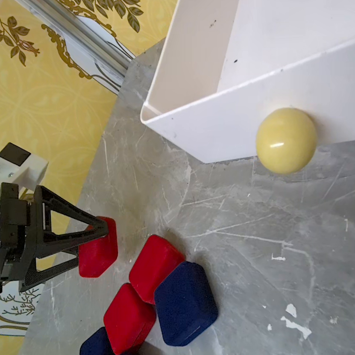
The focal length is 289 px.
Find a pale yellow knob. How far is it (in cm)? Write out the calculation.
Pixel: (285, 140)
Opposite edges: (256, 141), (317, 141)
Size in the image = 317 - 256 = 61 px
Real size ≈ 2.7 cm
Distance from the camera = focal length * real size / size in the image = 289 * 2.7 / 61 = 12.8 cm
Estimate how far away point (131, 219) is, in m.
0.423
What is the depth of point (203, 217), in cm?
31.6
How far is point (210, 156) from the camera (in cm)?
20.9
